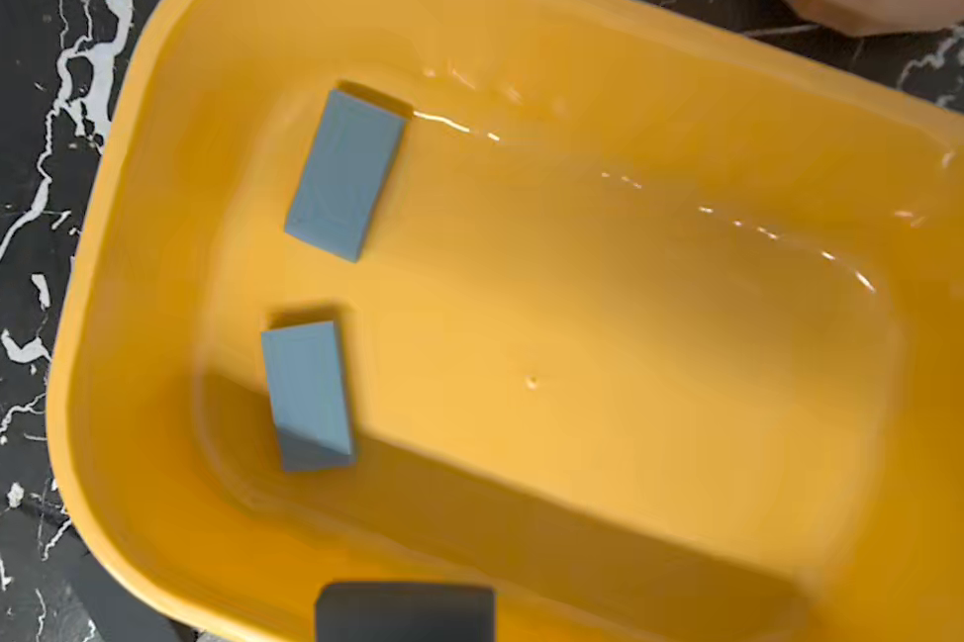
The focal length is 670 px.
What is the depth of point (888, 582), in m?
0.199
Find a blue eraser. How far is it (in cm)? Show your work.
Location: (354, 148)
Edge pixels: (306, 162), (381, 188)
Size in pixels = √((381 − 306)² + (188 − 162)²) = 79 px
True size ≈ 2.4 cm
Distance = focal length × true size ÷ size in pixels = 670 × 2.4 ÷ 79 = 20.4 cm
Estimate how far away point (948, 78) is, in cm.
21.1
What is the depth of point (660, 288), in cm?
21.5
